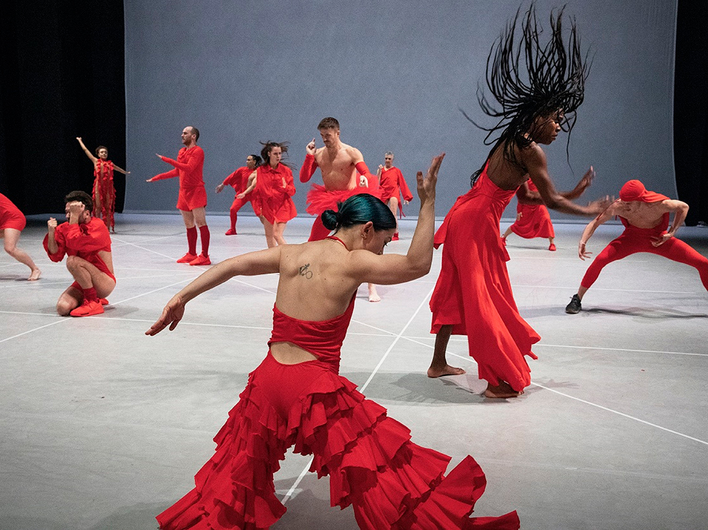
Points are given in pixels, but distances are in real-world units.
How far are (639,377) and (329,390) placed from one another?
2.71 meters

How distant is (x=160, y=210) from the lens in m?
18.5

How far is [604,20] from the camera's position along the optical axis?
15693 mm

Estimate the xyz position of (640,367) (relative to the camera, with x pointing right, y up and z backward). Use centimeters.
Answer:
(182, -65, -441)

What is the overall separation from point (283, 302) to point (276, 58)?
15.7 m

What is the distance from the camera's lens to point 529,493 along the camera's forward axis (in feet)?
8.71

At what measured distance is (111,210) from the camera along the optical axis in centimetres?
1265

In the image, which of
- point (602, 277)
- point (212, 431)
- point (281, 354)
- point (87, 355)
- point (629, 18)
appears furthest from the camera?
point (629, 18)

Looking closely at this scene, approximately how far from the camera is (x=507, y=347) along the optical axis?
370 cm

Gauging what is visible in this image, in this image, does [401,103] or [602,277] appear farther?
[401,103]

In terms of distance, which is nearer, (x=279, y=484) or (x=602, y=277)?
(x=279, y=484)

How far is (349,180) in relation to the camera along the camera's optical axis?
6.35m

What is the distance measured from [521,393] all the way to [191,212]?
6.31 m

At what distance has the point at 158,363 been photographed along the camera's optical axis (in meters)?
4.36

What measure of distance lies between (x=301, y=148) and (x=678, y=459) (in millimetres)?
15011

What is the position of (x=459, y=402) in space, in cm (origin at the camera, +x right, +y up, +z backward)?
(56, -74, -370)

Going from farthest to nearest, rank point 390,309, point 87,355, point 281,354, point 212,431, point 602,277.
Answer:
point 602,277 > point 390,309 > point 87,355 > point 212,431 > point 281,354

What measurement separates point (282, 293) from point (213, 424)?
127 centimetres

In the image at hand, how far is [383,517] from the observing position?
204 centimetres

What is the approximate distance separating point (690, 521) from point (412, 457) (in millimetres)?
1071

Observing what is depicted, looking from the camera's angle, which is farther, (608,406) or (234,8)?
(234,8)

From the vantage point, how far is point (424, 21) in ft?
53.9

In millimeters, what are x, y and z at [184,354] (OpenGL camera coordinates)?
(-1136, -597, -4604)
